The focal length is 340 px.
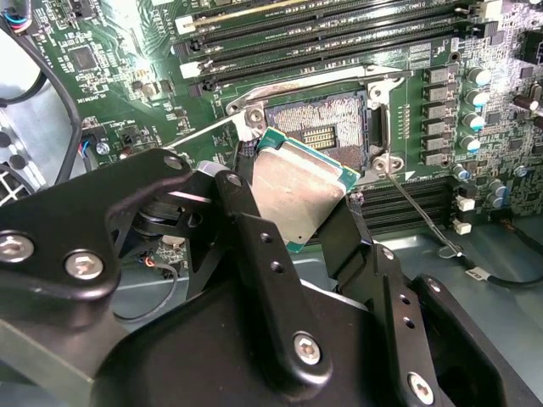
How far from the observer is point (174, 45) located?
0.164 metres

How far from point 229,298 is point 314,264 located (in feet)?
0.588

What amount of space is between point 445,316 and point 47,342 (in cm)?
9.6

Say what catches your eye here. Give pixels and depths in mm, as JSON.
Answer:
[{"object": "cpu", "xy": [297, 189], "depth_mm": 146}, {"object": "green motherboard", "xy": [110, 80], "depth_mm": 189}]

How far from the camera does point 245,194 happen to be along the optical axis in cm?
11.4

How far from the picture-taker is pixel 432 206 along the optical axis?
0.234 meters

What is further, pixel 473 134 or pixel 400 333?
pixel 473 134

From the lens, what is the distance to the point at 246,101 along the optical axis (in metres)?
0.192

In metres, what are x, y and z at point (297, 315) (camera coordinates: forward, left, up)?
(0.069, -0.006, -0.024)

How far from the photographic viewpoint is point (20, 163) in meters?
0.228

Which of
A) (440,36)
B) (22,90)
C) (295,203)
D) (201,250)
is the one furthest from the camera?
(22,90)

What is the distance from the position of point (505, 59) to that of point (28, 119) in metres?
0.287

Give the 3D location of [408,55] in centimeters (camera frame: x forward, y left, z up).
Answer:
(18.2, -7.5, 7.9)

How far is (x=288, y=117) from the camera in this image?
0.648 ft

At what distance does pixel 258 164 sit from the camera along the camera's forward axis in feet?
0.463

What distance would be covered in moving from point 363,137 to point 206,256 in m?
0.135

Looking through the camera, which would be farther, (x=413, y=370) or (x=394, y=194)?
(x=394, y=194)

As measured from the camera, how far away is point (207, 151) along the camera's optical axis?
0.212 meters
